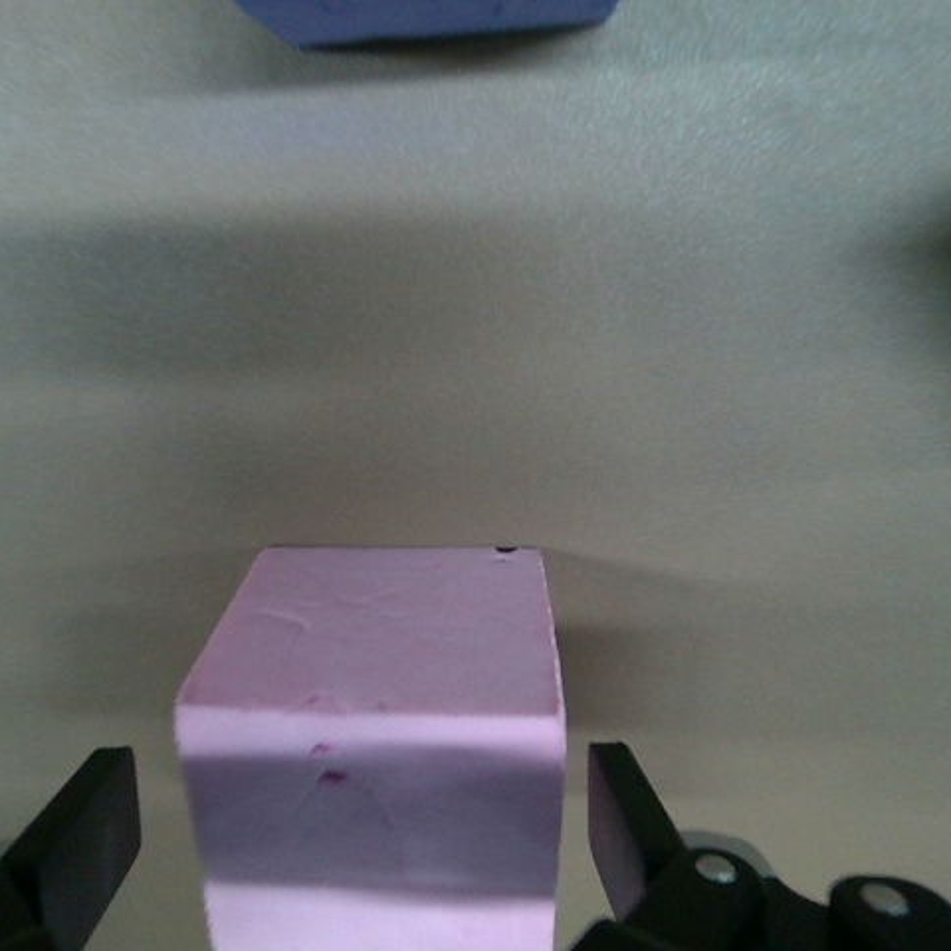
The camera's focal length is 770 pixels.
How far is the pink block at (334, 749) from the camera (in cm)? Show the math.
True span ≈ 6.1 cm
Endpoints: (181, 749), (563, 749)
Span in pixels = 563 - 181 = 382 px
Depth = focal length · true span / span in pixels = 770 · 6.1 / 382 = 12.3 cm
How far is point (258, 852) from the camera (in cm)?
12.9
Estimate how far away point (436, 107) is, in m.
0.14
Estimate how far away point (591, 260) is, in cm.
14.6
